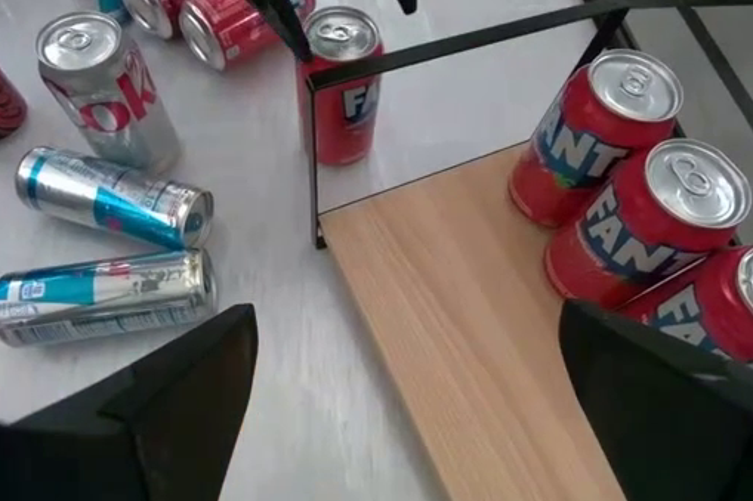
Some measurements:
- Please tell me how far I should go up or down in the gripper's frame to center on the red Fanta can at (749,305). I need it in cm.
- 4.4 cm down
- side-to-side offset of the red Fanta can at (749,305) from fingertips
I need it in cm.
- 16.8 cm right
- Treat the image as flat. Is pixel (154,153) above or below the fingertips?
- above
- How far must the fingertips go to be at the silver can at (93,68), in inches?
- 11.7 in
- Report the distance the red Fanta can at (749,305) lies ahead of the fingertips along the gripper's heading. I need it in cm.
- 10.1 cm
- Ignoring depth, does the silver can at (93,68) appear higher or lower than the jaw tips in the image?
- higher
